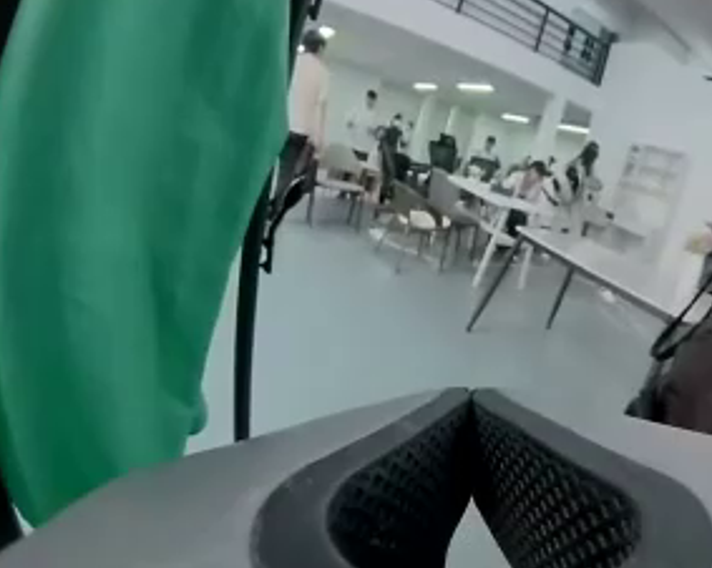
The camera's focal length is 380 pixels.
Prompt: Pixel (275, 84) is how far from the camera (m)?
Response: about 0.179 m

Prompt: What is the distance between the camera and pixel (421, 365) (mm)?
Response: about 1974 mm

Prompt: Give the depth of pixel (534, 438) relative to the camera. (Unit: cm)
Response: about 7.8 cm

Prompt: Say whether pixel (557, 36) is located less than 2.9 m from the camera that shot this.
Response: no

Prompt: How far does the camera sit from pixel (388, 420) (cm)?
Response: about 9.5 cm

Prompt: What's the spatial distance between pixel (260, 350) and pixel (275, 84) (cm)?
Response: about 178.3 cm

